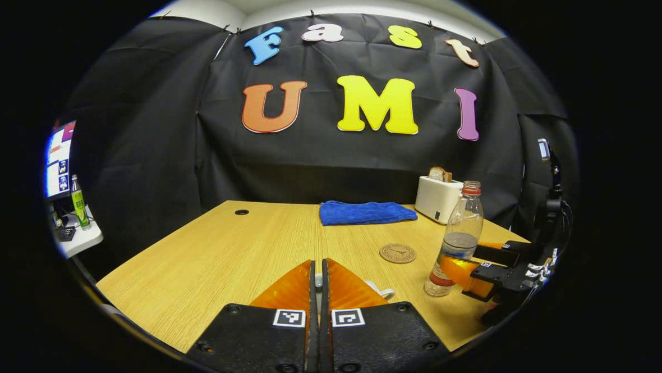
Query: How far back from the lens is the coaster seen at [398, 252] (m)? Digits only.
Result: 0.371
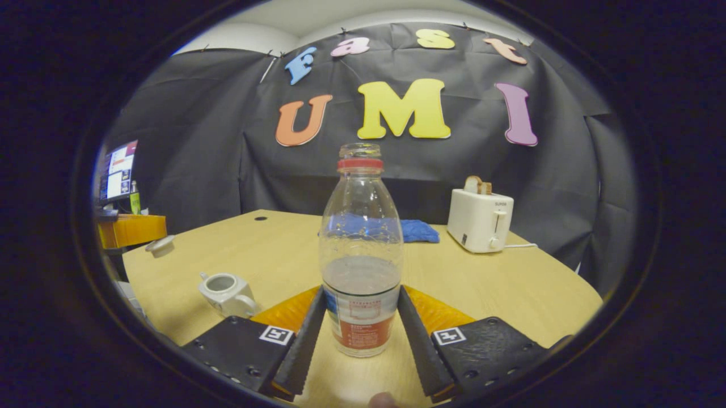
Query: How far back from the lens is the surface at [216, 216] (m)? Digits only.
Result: 0.691
